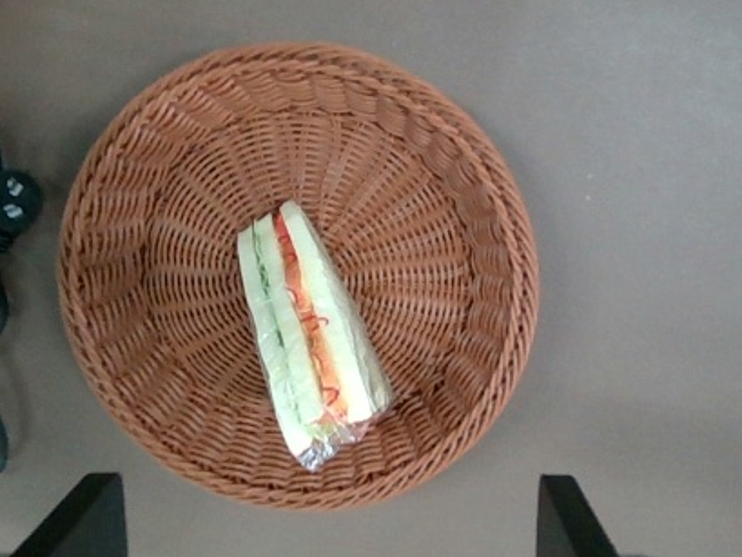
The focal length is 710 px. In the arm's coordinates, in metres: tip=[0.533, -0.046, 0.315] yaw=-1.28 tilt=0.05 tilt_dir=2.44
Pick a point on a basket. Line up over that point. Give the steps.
Basket: at (407, 191)
Where the gripper would land: (387, 252)
Offset right in the image ≈ 0.014 m
Offset up in the image ≈ 0.039 m
Image right, in the arm's axes = (cos(yaw), sin(yaw)) = (cos(-1.28), sin(-1.28)) = (0.287, -0.958)
Image up, in the arm's axes = (-sin(yaw), cos(yaw)) = (0.958, 0.287)
Move = offset right · image right + offset up · image up = 0.014 · (0.287, -0.958) + 0.039 · (0.958, 0.287) = (0.041, -0.002) m
Goal = tip + move = (0.533, -0.046) + (0.041, -0.002) = (0.574, -0.048) m
Length of the move = √(0.041² + (-0.002)²) = 0.041 m
Already lined up (within 0.02 m)? 0.041 ≥ 0.02, so no
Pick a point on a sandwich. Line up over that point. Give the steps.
Sandwich: at (331, 390)
Where the gripper would land: (387, 252)
Offset right in the image ≈ -0.027 m
Offset up in the image ≈ -0.058 m
Image right, in the arm's axes = (cos(yaw), sin(yaw)) = (cos(-1.28), sin(-1.28)) = (0.287, -0.958)
Image up, in the arm's axes = (-sin(yaw), cos(yaw)) = (0.958, 0.287)
Move = offset right · image right + offset up · image up = -0.027 · (0.287, -0.958) + (-0.058) · (0.958, 0.287) = (-0.063, 0.009) m
Goal = tip + move = (0.533, -0.046) + (-0.063, 0.009) = (0.470, -0.037) m
Length of the move = √((-0.063)² + 0.009²) = 0.064 m
Already lined up (within 0.02 m)? 0.064 ≥ 0.02, so no
